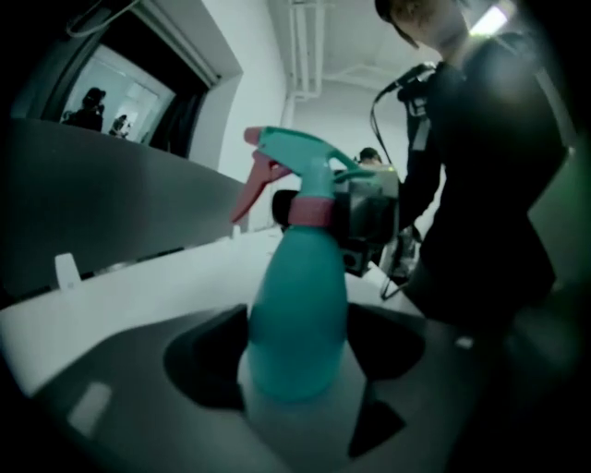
What's the z-distance of the spot at (207, 238) from the camera?
[A] 16.5 inches [B] 35.2 inches [C] 7.7 inches [D] 75.5 inches
A
which of the spot at (389, 135) and the spot at (290, 303) does the camera see from farther away
[A] the spot at (389, 135) [B] the spot at (290, 303)
A
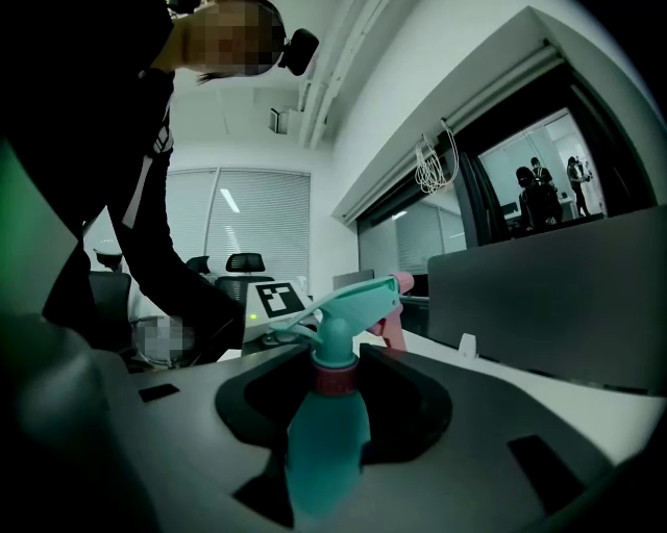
What's the z-distance of the collar located at (334, 380) from the camera?
[A] 14.7 inches [B] 3.4 inches [C] 7.0 inches
B
which of the spot at (197, 230) and the spot at (251, 150) does the camera see from farther away
[A] the spot at (251, 150) [B] the spot at (197, 230)
A
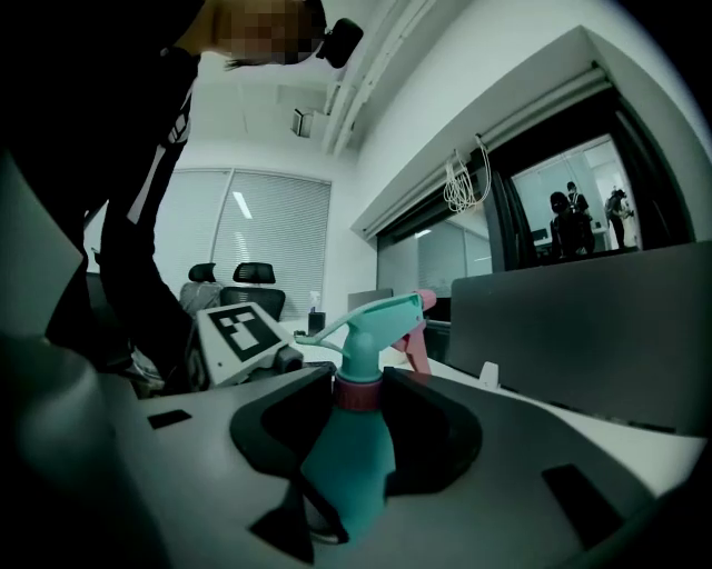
What's the z-distance of the pink collar located at (358, 395) from the camera?
[A] 3.4 inches [B] 5.1 inches
A
which of the spot at (338, 285) and the spot at (216, 366) does the camera see from farther away
[A] the spot at (216, 366) [B] the spot at (338, 285)
B
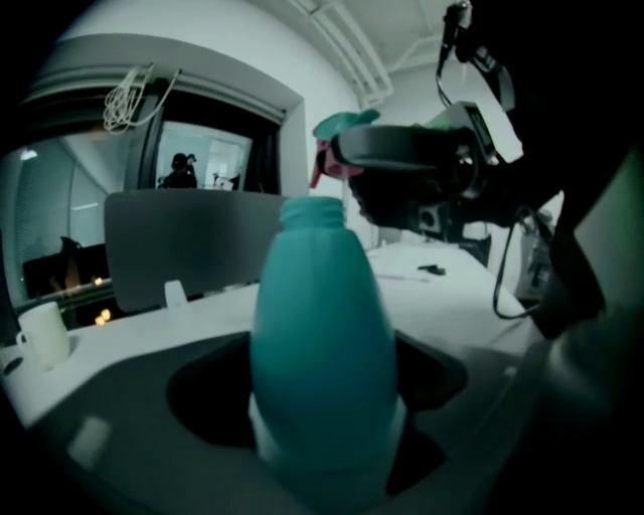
What's the z-distance of the spot at (246, 275) from the camera?
[A] 4.8 inches [B] 8.4 inches [C] 14.5 inches
C
which of the spot at (226, 223) and the spray bottle located at (322, 342) does the camera see from farther away
[A] the spray bottle located at (322, 342) [B] the spot at (226, 223)
B
